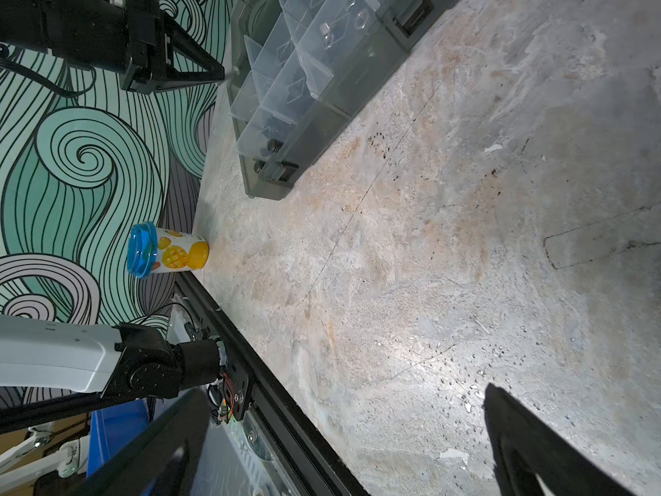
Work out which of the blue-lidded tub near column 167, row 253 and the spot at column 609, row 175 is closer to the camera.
the spot at column 609, row 175

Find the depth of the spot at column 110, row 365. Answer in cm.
~34.1 cm

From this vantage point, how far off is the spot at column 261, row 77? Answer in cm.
~34.3 cm

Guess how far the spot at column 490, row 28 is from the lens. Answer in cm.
~20.0 cm

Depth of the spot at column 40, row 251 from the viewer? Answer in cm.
~53.4 cm

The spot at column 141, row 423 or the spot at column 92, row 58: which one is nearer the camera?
the spot at column 92, row 58

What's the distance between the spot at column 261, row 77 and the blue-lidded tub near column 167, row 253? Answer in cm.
~33.1 cm

